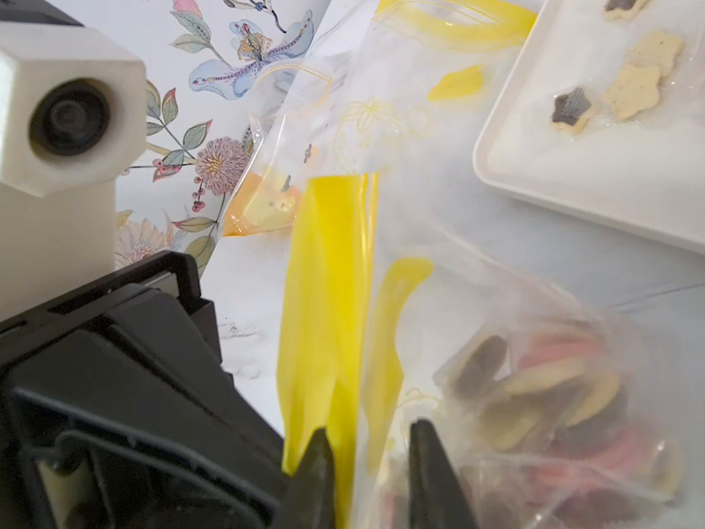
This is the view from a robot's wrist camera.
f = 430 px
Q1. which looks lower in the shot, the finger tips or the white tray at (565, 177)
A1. the finger tips

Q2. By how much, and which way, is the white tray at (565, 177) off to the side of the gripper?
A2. 122 millimeters right

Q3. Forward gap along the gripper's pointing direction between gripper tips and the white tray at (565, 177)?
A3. 189 millimeters

